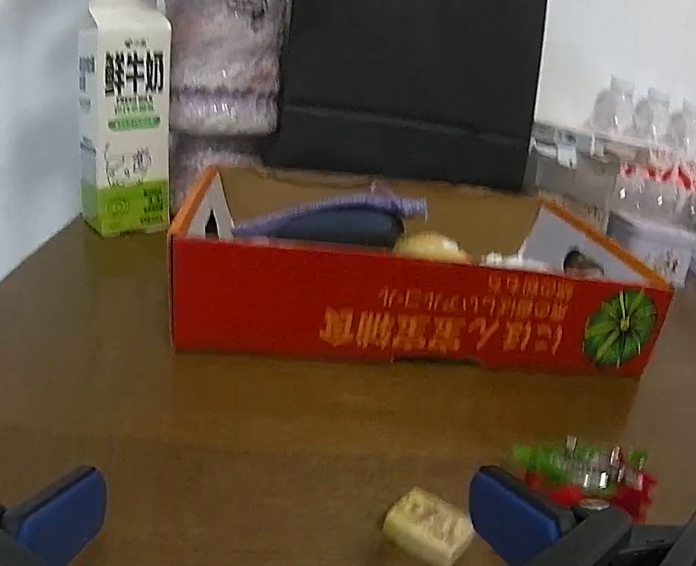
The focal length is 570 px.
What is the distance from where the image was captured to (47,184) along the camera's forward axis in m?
0.65

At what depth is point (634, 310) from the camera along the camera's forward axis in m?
0.35

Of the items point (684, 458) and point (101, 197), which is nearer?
point (684, 458)

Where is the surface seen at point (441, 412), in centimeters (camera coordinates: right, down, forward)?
(5.2, 6.9, 30.3)

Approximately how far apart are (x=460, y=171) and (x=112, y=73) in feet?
1.15

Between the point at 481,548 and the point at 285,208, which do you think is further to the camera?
the point at 285,208

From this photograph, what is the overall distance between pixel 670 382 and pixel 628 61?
0.48m

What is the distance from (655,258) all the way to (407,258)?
434 mm

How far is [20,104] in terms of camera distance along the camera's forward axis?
611 mm

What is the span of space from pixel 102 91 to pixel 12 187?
291 mm

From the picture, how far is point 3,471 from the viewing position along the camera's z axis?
0.21 metres

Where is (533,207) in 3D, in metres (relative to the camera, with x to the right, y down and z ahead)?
(0.188, -0.078, 0.555)

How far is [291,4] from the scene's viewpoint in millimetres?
515

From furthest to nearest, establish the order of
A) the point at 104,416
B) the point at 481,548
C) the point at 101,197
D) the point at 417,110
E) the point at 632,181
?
the point at 632,181
the point at 417,110
the point at 101,197
the point at 104,416
the point at 481,548

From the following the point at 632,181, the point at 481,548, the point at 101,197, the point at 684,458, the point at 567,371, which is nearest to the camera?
the point at 481,548

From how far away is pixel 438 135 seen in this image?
561 millimetres

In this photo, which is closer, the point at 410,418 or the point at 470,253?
the point at 410,418

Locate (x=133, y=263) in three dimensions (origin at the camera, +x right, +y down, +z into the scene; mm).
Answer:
(-177, -18, 451)

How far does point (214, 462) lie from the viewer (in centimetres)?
24.1

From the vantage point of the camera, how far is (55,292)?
0.39 meters

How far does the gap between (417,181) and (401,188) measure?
5.3 centimetres

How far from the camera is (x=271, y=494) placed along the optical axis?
0.23 m

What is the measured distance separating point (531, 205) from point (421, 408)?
1.063 ft
